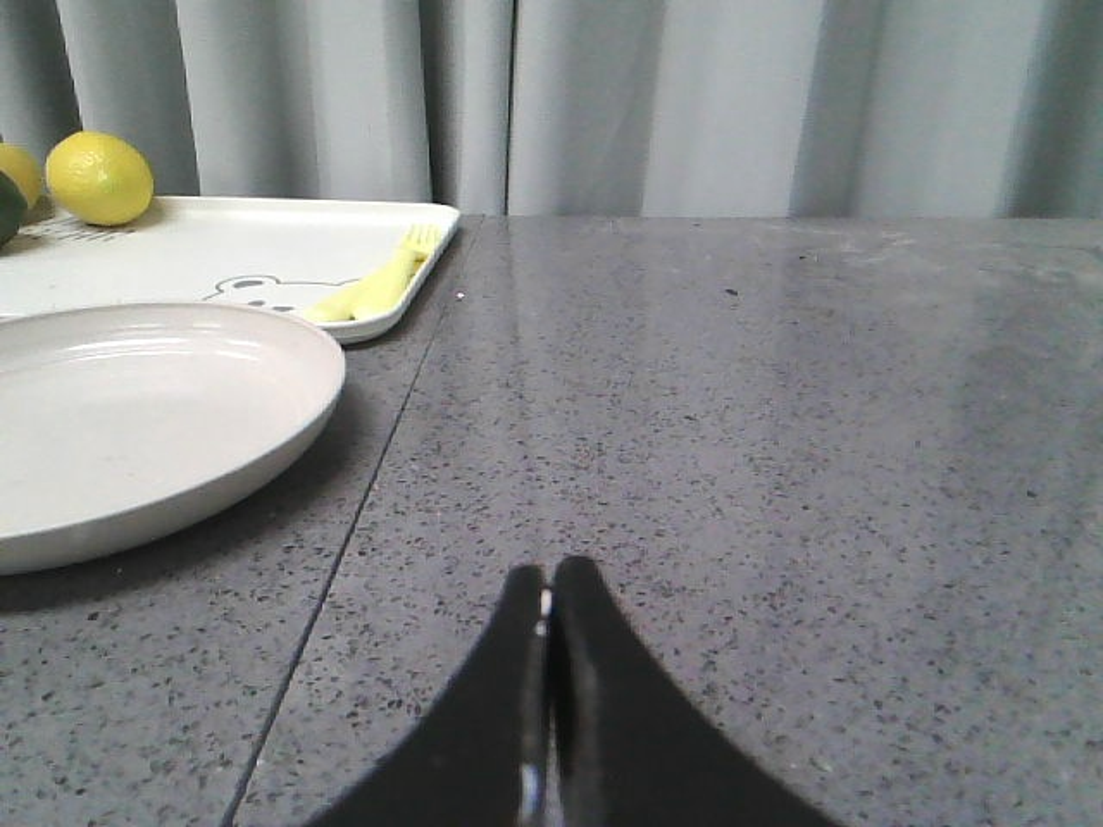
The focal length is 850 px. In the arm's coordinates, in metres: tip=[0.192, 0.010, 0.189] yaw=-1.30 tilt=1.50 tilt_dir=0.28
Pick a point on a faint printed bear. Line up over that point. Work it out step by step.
Faint printed bear: pixel (261, 288)
Spot straight below the gripper: below the image
Error right in the image ≈ -0.181 m
Error up in the image ≈ 0.391 m
Image right, in the arm's axes = (cos(yaw), sin(yaw)) = (cos(-1.30), sin(-1.30)) = (0.267, -0.964)
Image up, in the arm's axes = (-sin(yaw), cos(yaw)) = (0.964, 0.267)
Move = error right × image right + error up × image up = -0.181 × (0.267, -0.964) + 0.391 × (0.964, 0.267) = (0.329, 0.279) m
Target = tip + move = (0.192, 0.010) + (0.329, 0.279) = (0.521, 0.289) m
Distance to move = √(0.329² + 0.279²) = 0.431 m
Lined up before moving (within 0.02 m)? 0.431 ≥ 0.02, so no
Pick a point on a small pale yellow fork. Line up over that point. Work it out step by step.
Small pale yellow fork: pixel (376, 285)
Spot straight below the gripper: below the image
Error right in the image ≈ -0.107 m
Error up in the image ≈ 0.370 m
Image right, in the arm's axes = (cos(yaw), sin(yaw)) = (cos(-1.30), sin(-1.30)) = (0.267, -0.964)
Image up, in the arm's axes = (-sin(yaw), cos(yaw)) = (0.964, 0.267)
Move = error right × image right + error up × image up = -0.107 × (0.267, -0.964) + 0.370 × (0.964, 0.267) = (0.328, 0.202) m
Target = tip + move = (0.192, 0.010) + (0.328, 0.202) = (0.520, 0.212) m
Distance to move = √(0.328² + 0.202²) = 0.385 m
Lined up before moving (within 0.02 m)? 0.385 ≥ 0.02, so no
